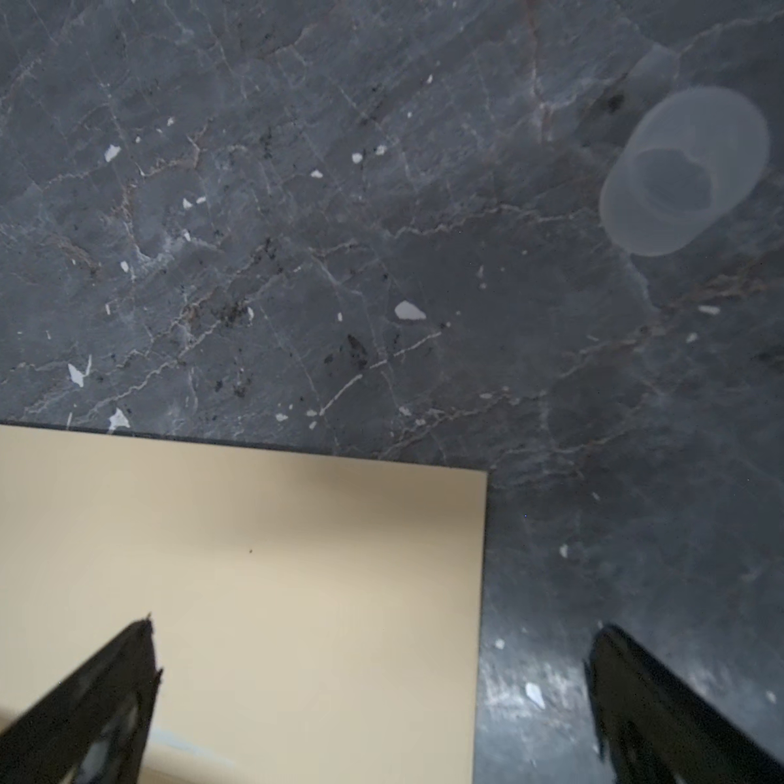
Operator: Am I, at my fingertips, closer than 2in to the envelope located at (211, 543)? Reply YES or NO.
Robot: NO
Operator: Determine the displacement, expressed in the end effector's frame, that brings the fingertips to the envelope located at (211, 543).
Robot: 2.1in to the left, 0.8in down, 1.9in forward
